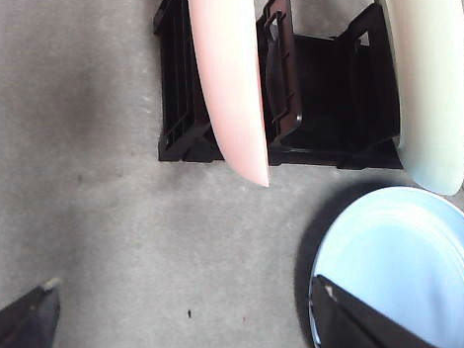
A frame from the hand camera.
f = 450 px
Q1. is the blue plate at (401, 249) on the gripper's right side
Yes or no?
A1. Yes.

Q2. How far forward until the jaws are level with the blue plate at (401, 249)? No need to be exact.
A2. 23 cm.

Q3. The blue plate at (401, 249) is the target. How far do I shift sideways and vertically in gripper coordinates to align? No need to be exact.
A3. Right by 18 cm, down by 12 cm.

